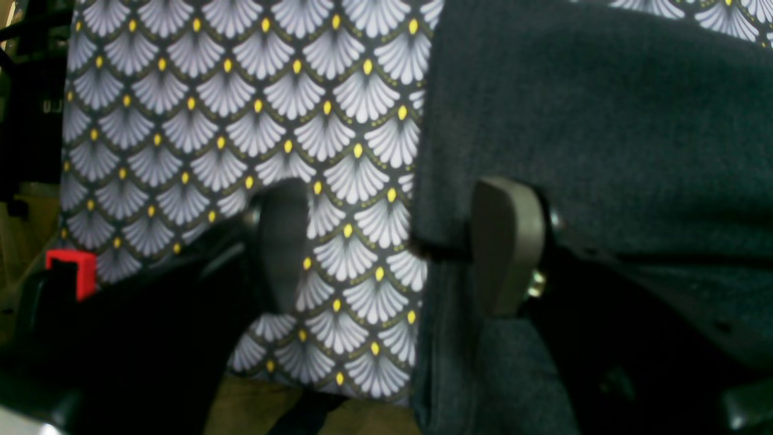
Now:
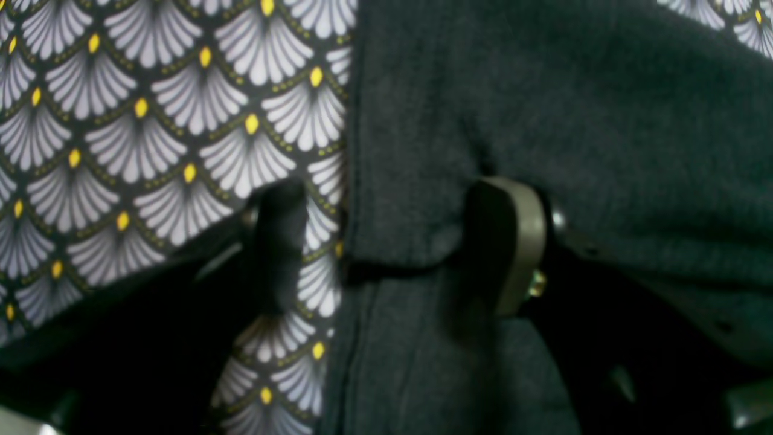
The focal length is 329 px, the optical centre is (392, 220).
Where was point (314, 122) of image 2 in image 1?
[402, 146]
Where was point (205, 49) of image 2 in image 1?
[327, 103]
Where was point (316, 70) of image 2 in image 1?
[402, 107]
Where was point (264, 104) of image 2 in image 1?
[366, 135]
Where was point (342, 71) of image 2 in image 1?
[420, 106]
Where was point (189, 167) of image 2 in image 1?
[317, 183]
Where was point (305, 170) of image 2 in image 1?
[396, 181]
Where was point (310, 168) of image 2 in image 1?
[400, 180]
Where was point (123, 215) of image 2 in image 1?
hidden
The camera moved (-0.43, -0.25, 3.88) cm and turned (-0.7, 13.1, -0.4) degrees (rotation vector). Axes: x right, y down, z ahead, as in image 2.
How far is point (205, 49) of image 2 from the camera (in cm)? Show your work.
Match in image 1: (327, 103)
Lens distortion: small
With the camera's turn undone = (327, 103) rotated by (0.7, -13.1, 0.4) degrees = (244, 89)
Disparity in y = 89 − 49 = 40 px
Pixels from centre = 89 − 220 = -131 px
Depth = (focal length × move down − pixels from centre × move ahead) / disparity = (329 × (-0.25) − (-131) × 3.88) / 40 = (-82.25 − (-508.28)) / 40 = 426.03 / 40 = 10.7 cm
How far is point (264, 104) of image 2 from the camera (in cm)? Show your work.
Match in image 1: (366, 135)
Lens distortion: small
With the camera's turn undone = (366, 135) rotated by (0.7, -13.1, 0.4) degrees = (288, 126)
Disparity in x = 288 − 264 = 24 px
Pixels from centre = 288 − 392 = -104 px
Depth = (focal length × move right − pixels from centre × move ahead) / disparity = (329 × (-0.43) − (-104) × 3.88) / 24 = (-141.47 − (-403.52)) / 24 = 262.05 / 24 = 10.9 cm
